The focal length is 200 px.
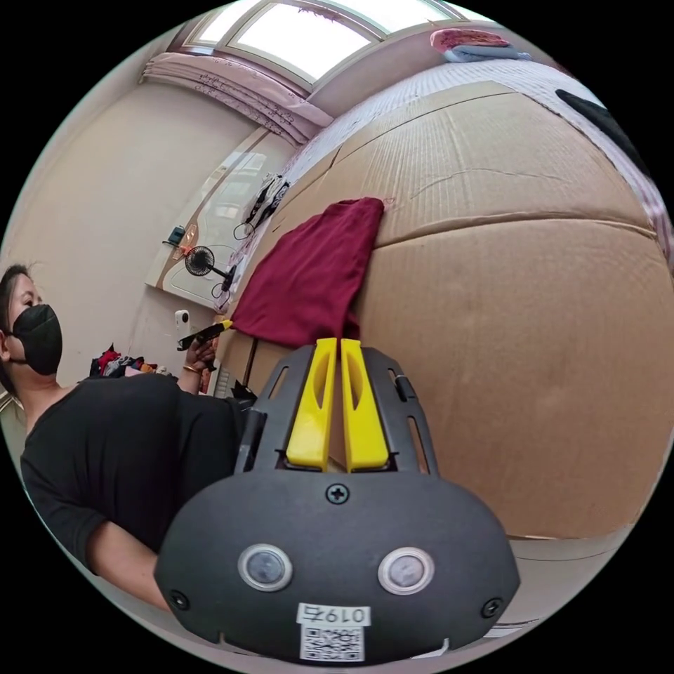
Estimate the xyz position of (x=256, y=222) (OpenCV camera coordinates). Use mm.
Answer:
(-816, -1297, 1715)

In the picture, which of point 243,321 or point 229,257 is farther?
point 229,257

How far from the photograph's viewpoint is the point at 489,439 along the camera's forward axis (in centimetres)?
15.6

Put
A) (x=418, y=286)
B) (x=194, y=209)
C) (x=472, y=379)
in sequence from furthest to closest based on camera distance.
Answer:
(x=194, y=209) → (x=418, y=286) → (x=472, y=379)

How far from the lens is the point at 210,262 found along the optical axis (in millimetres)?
1595

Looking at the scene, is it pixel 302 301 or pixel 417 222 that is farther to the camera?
pixel 302 301

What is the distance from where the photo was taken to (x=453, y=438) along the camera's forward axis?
184 mm

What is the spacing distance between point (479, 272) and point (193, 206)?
308.6 cm

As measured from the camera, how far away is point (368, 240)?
0.353m

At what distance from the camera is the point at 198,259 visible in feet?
4.938

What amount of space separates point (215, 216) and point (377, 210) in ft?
8.492

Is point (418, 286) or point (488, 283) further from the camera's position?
point (418, 286)

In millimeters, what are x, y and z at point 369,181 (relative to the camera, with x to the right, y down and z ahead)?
(104, -491, 455)

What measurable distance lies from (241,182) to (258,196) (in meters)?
1.252

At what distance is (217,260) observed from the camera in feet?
6.338

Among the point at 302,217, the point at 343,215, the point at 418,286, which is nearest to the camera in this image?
the point at 418,286

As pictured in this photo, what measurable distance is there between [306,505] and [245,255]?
6.495 ft

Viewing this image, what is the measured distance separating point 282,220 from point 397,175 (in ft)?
2.946

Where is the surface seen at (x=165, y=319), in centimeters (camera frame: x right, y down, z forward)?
(-211.1, -34.0, 188.1)

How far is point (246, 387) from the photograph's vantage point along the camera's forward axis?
0.674m

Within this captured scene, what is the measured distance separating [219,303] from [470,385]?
2.131 metres

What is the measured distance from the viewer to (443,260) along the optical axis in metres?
0.248

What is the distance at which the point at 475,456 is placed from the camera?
160mm
